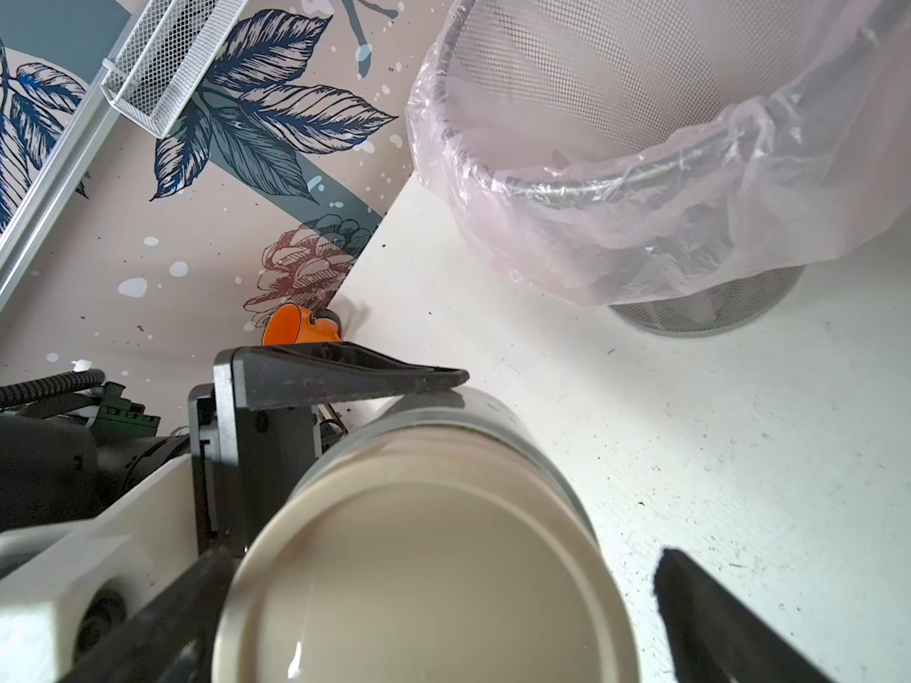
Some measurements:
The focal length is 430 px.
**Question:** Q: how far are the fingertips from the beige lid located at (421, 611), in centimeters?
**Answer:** 1.2 cm

